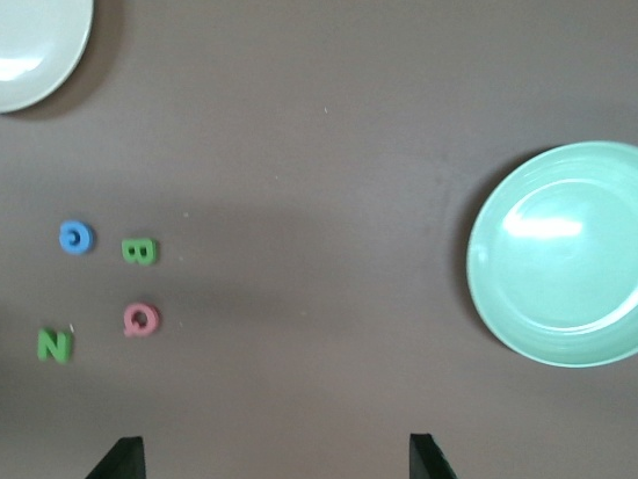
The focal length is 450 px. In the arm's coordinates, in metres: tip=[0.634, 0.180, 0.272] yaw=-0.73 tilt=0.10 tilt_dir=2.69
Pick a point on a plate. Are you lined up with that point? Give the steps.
Plate: pixel (571, 253)
Where the gripper would land: (319, 300)
Offset right in the image ≈ 0.230 m
Offset up in the image ≈ 0.045 m
Image right, in the arm's axes = (cos(yaw), sin(yaw)) = (cos(-0.73), sin(-0.73)) = (0.745, -0.667)
Image up, in the arm's axes = (-sin(yaw), cos(yaw)) = (0.667, 0.745)
Move = offset right × image right + offset up × image up = 0.230 × (0.745, -0.667) + 0.045 × (0.667, 0.745) = (0.201, -0.120) m
New position = tip + move = (0.634, 0.180) + (0.201, -0.120) = (0.835, 0.060) m
Distance to move = √(0.201² + (-0.120)²) = 0.234 m
Lined up (within 0.02 m)? 0.234 ≥ 0.02, so no
